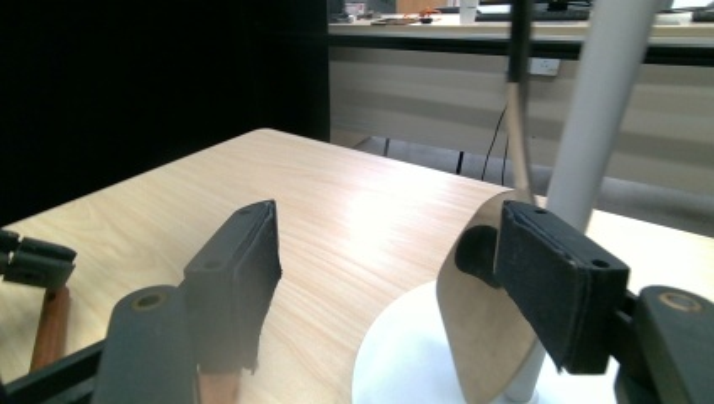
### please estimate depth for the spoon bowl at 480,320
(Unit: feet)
Roughly 0.6 feet.

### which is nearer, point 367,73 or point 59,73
Point 59,73 is closest.

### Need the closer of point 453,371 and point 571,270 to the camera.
Going with point 571,270.

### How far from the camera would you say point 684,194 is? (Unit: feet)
Looks like 5.2 feet.

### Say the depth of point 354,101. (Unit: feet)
Around 5.8 feet.

